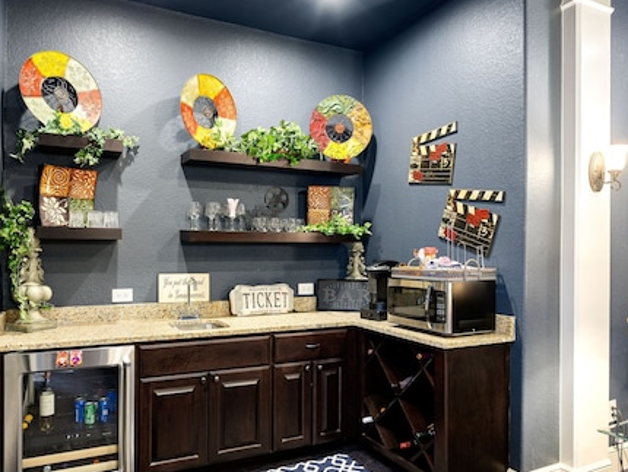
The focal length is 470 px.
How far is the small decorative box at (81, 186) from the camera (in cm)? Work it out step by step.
Edges: (82, 169), (82, 199)
True span ≈ 19.5 cm
Apparent span = 199 - 169 = 30 px
Distance = focal length * true span / apparent span = 470 * 19.5 / 30 = 305.5 cm
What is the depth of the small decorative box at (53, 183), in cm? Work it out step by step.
Edges: (55, 165), (55, 197)
True span ≈ 19.7 cm
Apparent span = 197 - 165 = 32 px
Distance = focal length * true span / apparent span = 470 * 19.7 / 32 = 289.3 cm
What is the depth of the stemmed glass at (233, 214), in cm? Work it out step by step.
Edges: (232, 197), (232, 230)
True span ≈ 23.6 cm
Apparent span = 230 - 197 = 33 px
Distance = focal length * true span / apparent span = 470 * 23.6 / 33 = 336.1 cm
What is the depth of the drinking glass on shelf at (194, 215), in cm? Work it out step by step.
Edges: (195, 201), (193, 230)
True span ≈ 20.7 cm
Apparent span = sqrt((195 - 193)^2 + (230 - 201)^2) = 29 px
Distance = focal length * true span / apparent span = 470 * 20.7 / 29 = 335.5 cm
